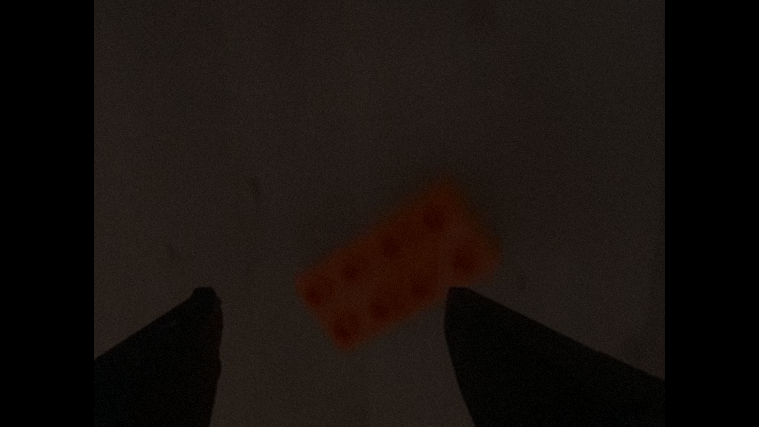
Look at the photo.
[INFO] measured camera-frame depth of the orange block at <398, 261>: 0.16 m
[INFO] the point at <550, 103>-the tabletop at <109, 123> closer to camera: the point at <550, 103>
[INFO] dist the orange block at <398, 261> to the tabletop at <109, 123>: 0.13 m
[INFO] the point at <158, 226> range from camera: 0.20 m
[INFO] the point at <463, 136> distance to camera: 0.17 m
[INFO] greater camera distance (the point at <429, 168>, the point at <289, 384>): the point at <289, 384>
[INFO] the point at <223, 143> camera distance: 0.19 m
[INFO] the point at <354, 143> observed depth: 0.18 m
